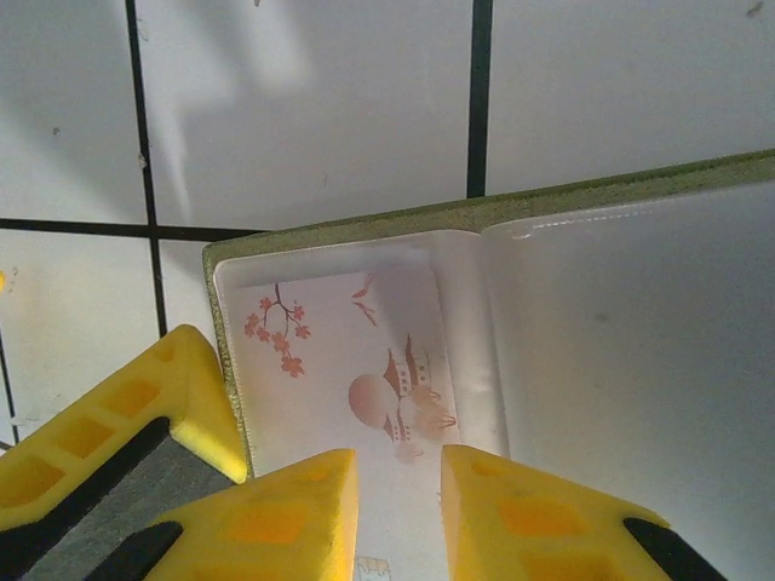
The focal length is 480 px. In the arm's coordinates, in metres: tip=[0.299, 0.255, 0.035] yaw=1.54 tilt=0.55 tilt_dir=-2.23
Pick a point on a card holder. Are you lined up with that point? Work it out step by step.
Card holder: at (509, 208)
Spot straight below the gripper: (426, 441)
Gap right in the picture ≈ 0.016 m
Gap up in the picture ≈ 0.051 m
Picture right, in the arm's axes = (cos(yaw), sin(yaw)) = (cos(1.54), sin(1.54)) = (0.031, 1.000)
Picture up, in the arm's axes = (-sin(yaw), cos(yaw)) = (-1.000, 0.031)
Move = gap right × picture right + gap up × picture up = 0.016 × (0.031, 1.000) + 0.051 × (-1.000, 0.031) = (-0.051, 0.018) m
Target = tip + move = (0.299, 0.255) + (-0.051, 0.018) = (0.248, 0.273) m
Length of the move = √((-0.051)² + 0.018²) = 0.054 m
Lined up (within 0.02 m)? 0.054 ≥ 0.02, so no
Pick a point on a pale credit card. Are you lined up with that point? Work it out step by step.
Pale credit card: at (345, 363)
Spot straight below the gripper: (426, 441)
Gap right in the picture ≈ -0.019 m
Gap up in the picture ≈ 0.016 m
Picture right, in the arm's axes = (cos(yaw), sin(yaw)) = (cos(1.54), sin(1.54)) = (0.031, 1.000)
Picture up, in the arm's axes = (-sin(yaw), cos(yaw)) = (-1.000, 0.031)
Move = gap right × picture right + gap up × picture up = -0.019 × (0.031, 1.000) + 0.016 × (-1.000, 0.031) = (-0.017, -0.019) m
Target = tip + move = (0.299, 0.255) + (-0.017, -0.019) = (0.282, 0.236) m
Length of the move = √((-0.017)² + (-0.019)²) = 0.025 m
Lined up (within 0.02 m)? 0.025 ≥ 0.02, so no
